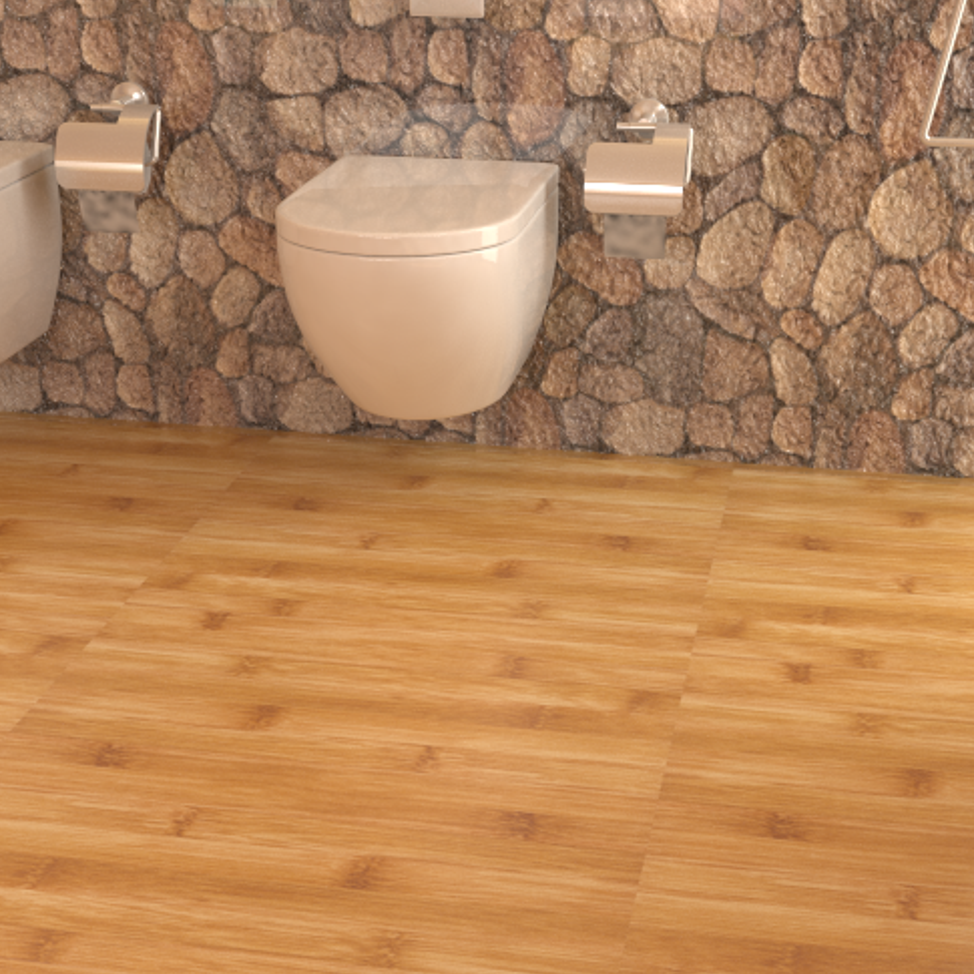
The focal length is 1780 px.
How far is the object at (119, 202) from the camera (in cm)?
297.2
